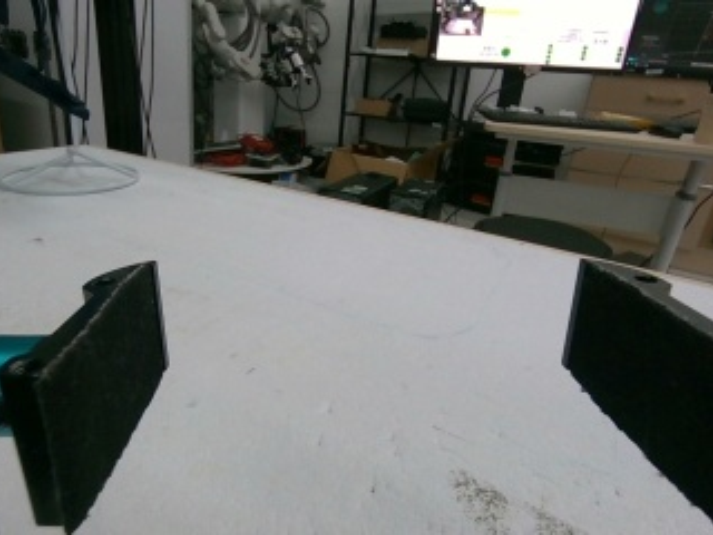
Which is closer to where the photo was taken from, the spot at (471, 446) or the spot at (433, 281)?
the spot at (471, 446)
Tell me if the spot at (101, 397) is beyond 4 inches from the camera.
no
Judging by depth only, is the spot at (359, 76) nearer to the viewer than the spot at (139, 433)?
no
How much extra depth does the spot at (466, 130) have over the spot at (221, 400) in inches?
approx. 100.2 inches
